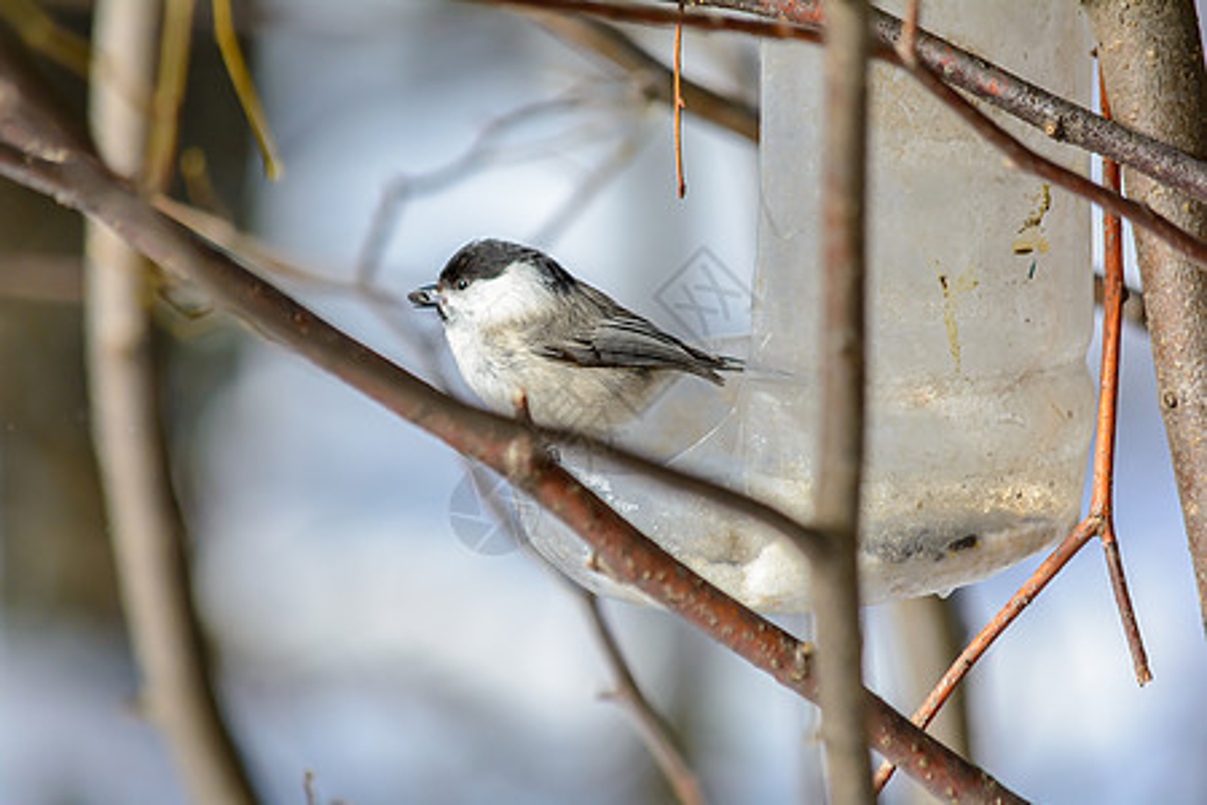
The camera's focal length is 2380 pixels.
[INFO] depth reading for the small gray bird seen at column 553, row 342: 82.7 cm
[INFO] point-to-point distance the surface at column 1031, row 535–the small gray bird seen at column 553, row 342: 18.2 cm
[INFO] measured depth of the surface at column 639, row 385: 79.7 cm
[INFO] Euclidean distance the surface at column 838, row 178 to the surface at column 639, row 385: 30.2 cm
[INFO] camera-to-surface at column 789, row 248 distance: 78.2 cm
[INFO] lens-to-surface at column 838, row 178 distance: 50.0 cm
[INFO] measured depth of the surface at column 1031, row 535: 75.0 cm
